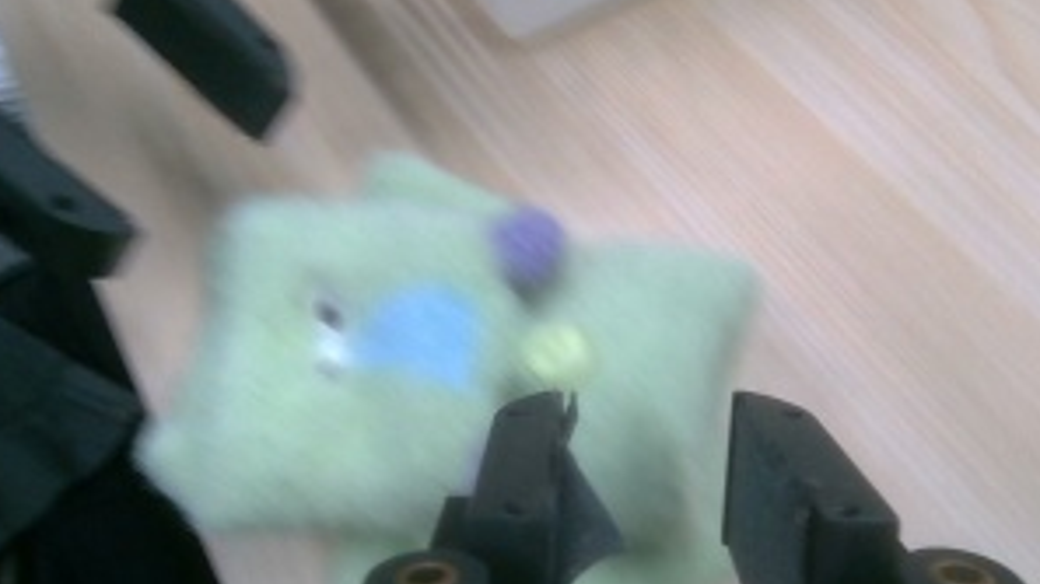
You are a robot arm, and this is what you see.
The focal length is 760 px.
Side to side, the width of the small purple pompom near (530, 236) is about 0.5 inches.
